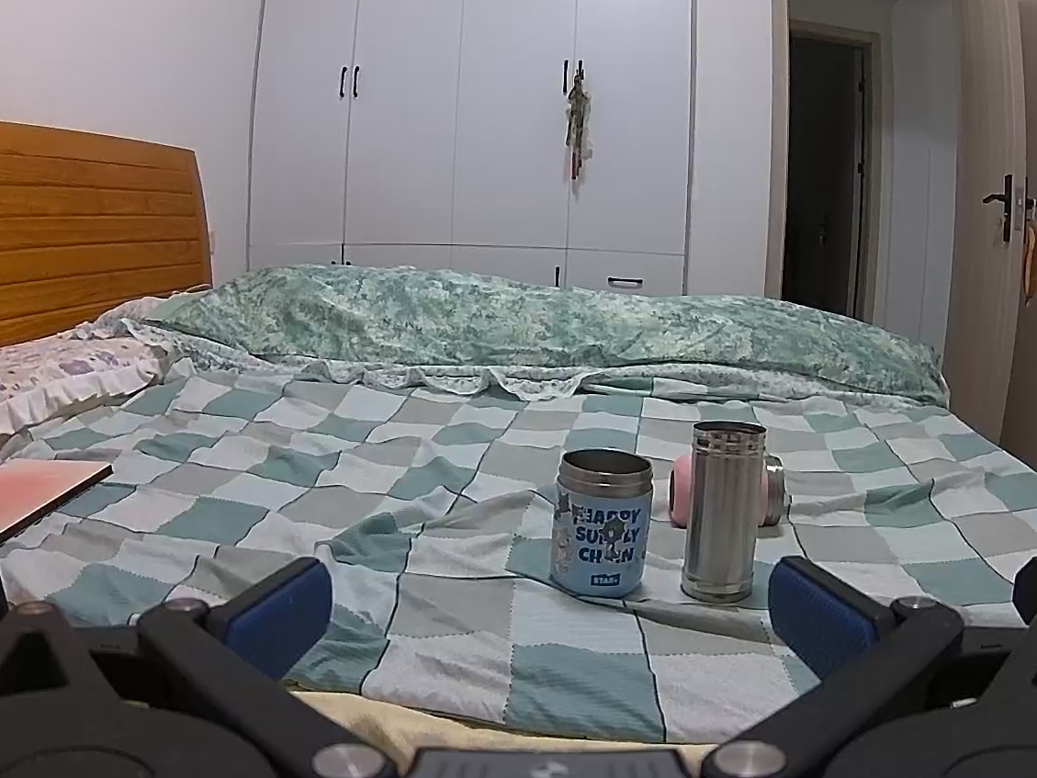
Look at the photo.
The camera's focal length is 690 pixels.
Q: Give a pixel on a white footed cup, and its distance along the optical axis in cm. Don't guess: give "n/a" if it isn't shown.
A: n/a
Q: What's the span of the blue cup along its longest direction? Don't guess: give "n/a" if it isn't shown.
A: It comes to about 13.0 cm.
Q: Locate a bed with one point. Don't guess: give "n/a" if it isn't shown.
A: (427, 590)
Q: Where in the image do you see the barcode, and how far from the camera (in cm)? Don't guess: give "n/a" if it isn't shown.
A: n/a
